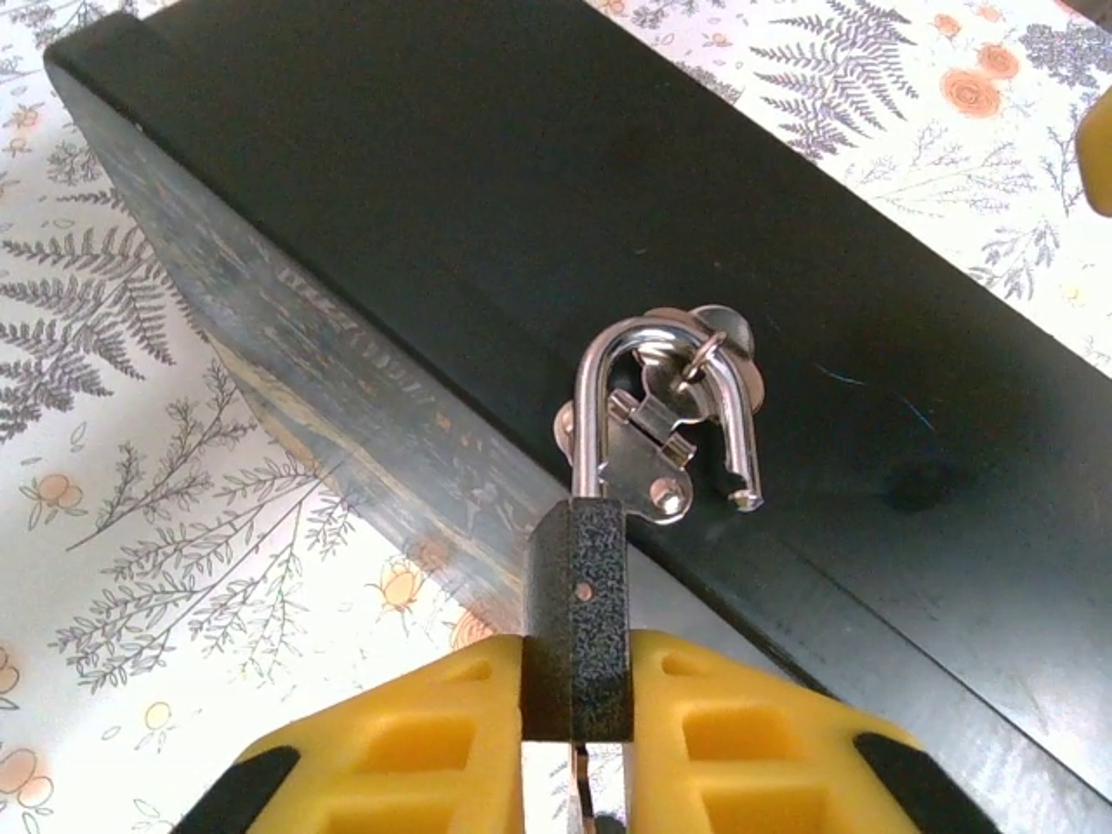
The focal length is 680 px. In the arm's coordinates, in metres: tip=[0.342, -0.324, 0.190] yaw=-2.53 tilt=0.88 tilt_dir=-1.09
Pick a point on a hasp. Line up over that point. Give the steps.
Hasp: pixel (669, 466)
Going straight down, the gripper lands at: (574, 665)
Offset right in the picture ≈ 0.015 m
Offset up in the picture ≈ 0.028 m
Picture right, in the arm's axes = (cos(yaw), sin(yaw)) = (cos(-2.53), sin(-2.53)) = (-0.819, -0.574)
Picture up, in the arm's axes = (-sin(yaw), cos(yaw)) = (0.574, -0.819)
Move = offset right · picture right + offset up · picture up = 0.015 · (-0.819, -0.574) + 0.028 · (0.574, -0.819) = (0.004, -0.032) m
New position = tip + move = (0.342, -0.324) + (0.004, -0.032) = (0.346, -0.356) m
Distance to move = √(0.004² + (-0.032)²) = 0.032 m
Lined up before the move (within 0.02 m)? 0.032 ≥ 0.02, so no
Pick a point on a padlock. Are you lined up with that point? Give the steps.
Padlock: pixel (577, 556)
Going straight down, the gripper lands at: (574, 665)
Offset right in the picture ≈ -0.002 m
Offset up in the picture ≈ 0.011 m
Picture right, in the arm's axes = (cos(yaw), sin(yaw)) = (cos(-2.53), sin(-2.53)) = (-0.819, -0.574)
Picture up, in the arm's axes = (-sin(yaw), cos(yaw)) = (0.574, -0.819)
Move = offset right · picture right + offset up · picture up = -0.002 · (-0.819, -0.574) + 0.011 · (0.574, -0.819) = (0.008, -0.008) m
New position = tip + move = (0.342, -0.324) + (0.008, -0.008) = (0.350, -0.332) m
Distance to move = √(0.008² + (-0.008)²) = 0.011 m
Lined up (within 0.02 m)? 0.011 < 0.02, so yes
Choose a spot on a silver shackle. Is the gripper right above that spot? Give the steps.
Silver shackle: pixel (603, 372)
Going straight down, the gripper lands at: (574, 665)
Offset right in the picture ≈ 0.003 m
Offset up in the picture ≈ 0.039 m
Picture right, in the arm's axes = (cos(yaw), sin(yaw)) = (cos(-2.53), sin(-2.53)) = (-0.819, -0.574)
Picture up, in the arm's axes = (-sin(yaw), cos(yaw)) = (0.574, -0.819)
Move = offset right · picture right + offset up · picture up = 0.003 · (-0.819, -0.574) + 0.039 · (0.574, -0.819) = (0.020, -0.034) m
New position = tip + move = (0.342, -0.324) + (0.020, -0.034) = (0.362, -0.358) m
Distance to move = √(0.020² + (-0.034)²) = 0.039 m
Lined up (within 0.02 m)? 0.039 ≥ 0.02, so no
